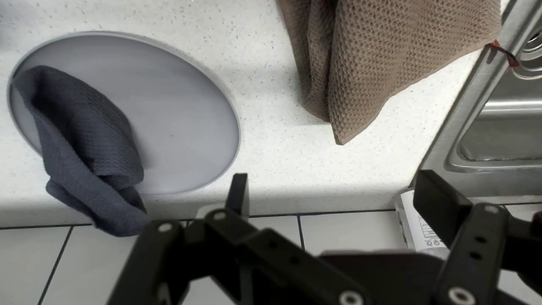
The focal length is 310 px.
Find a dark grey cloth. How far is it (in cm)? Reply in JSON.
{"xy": [89, 140], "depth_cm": 34.9}
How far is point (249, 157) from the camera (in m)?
0.458
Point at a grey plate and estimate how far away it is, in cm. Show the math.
Location: (182, 114)
Edges: (62, 36), (223, 173)
Size in the image = sqrt((223 - 62)^2 + (173 - 36)^2) = 211 px
Actual size ≈ 24.9 cm
Distance from the camera = focal length * actual size / size in the image = 310 * 24.9 / 211 = 36.6 cm
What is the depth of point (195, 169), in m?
0.454
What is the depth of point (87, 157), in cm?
35.3
